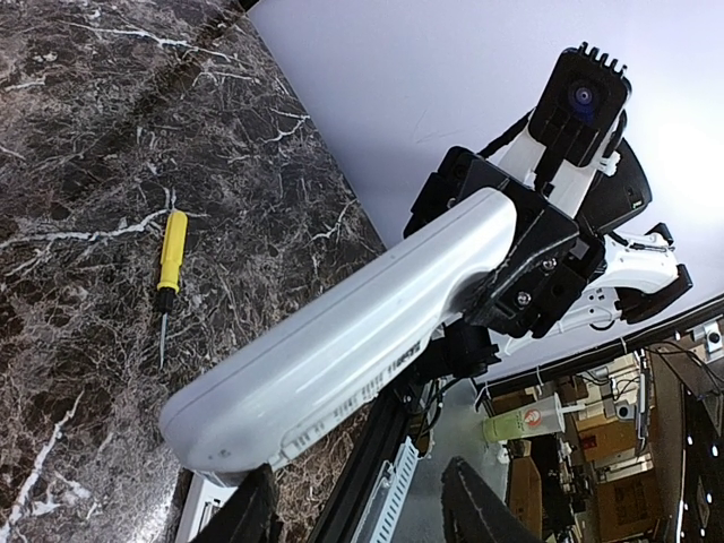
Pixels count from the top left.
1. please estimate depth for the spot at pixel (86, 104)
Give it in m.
I'd estimate 0.283m.
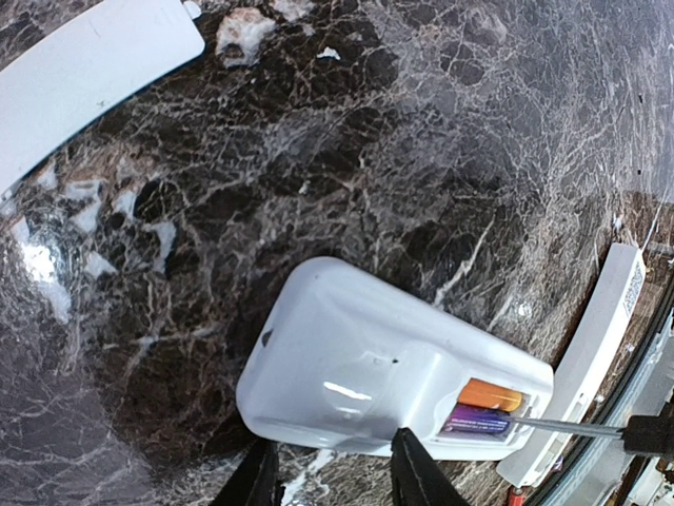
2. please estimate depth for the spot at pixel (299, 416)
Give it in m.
I'd estimate 0.081m.
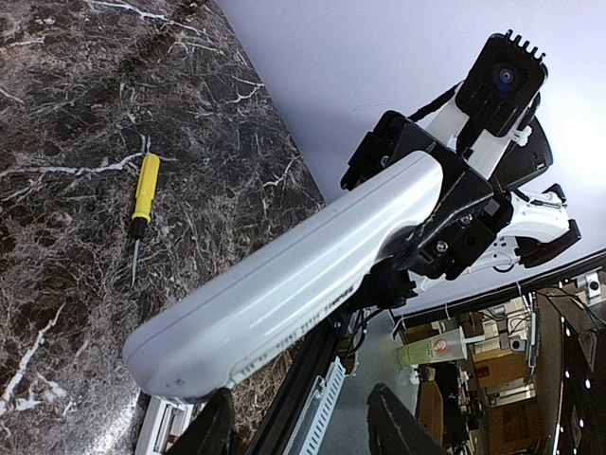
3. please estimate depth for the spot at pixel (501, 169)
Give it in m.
I'd estimate 0.216m.
